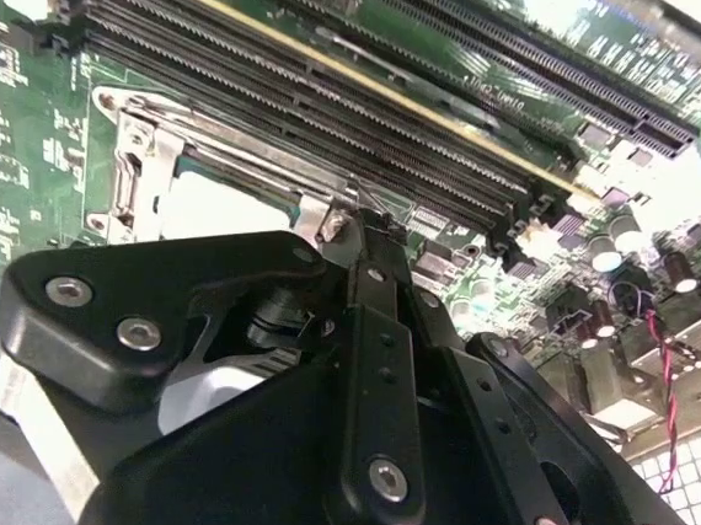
If you measured from the camera, how much farther would point (435, 162) be than point (266, 357)? Round it.
4 cm
Point (69, 23) or point (290, 396): which one is nearer the camera?
A: point (290, 396)
B: point (69, 23)
A
Along the viewing direction, how far away is point (326, 455)?
A: 7 cm
B: 4 cm
A
How far away does point (512, 374) sit from the point where this was shot?
A: 3 cm
B: 6 cm
C: 11 cm
C
How far is point (69, 23) from point (374, 51)?
A: 11 cm
B: 8 cm
B
